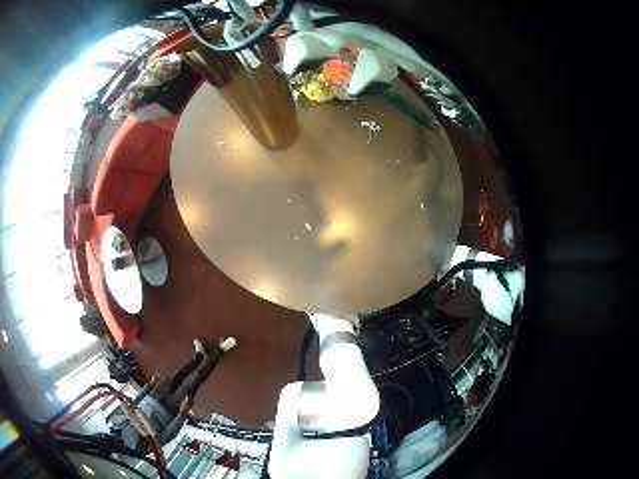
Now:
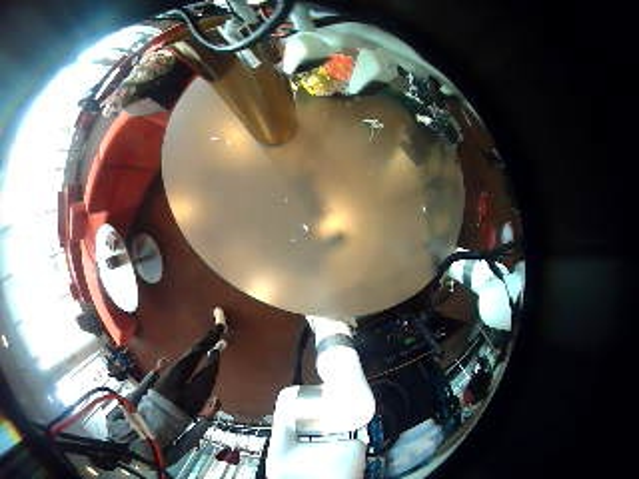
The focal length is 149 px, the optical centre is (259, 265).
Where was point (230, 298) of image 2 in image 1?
[233, 301]
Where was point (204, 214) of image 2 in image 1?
[210, 215]
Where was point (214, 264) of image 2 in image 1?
[219, 264]
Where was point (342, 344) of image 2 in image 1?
[345, 341]
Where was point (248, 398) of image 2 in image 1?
[250, 402]
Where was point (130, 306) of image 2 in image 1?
[134, 308]
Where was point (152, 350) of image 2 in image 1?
[155, 352]
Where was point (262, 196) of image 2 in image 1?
[266, 198]
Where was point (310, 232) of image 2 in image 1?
[313, 232]
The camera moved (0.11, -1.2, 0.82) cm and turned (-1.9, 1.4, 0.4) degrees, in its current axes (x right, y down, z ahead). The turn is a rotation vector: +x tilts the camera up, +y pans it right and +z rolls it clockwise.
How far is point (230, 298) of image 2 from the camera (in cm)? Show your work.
Match in image 1: (233, 301)
Lens distortion: small
With the camera's turn undone = (233, 301) rotated by (1.9, -1.4, -0.4) degrees = (230, 296)
Disparity in y = 296 − 298 = -2 px, too small to triangulate
Depth ≈ 135.9 cm
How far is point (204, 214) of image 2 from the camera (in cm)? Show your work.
Match in image 1: (210, 215)
Lens distortion: small
With the camera's turn undone = (210, 215) rotated by (1.9, -1.4, -0.4) degrees = (205, 209)
Disparity in y = 209 − 214 = -5 px, too small to triangulate
Depth ≈ 34.2 cm
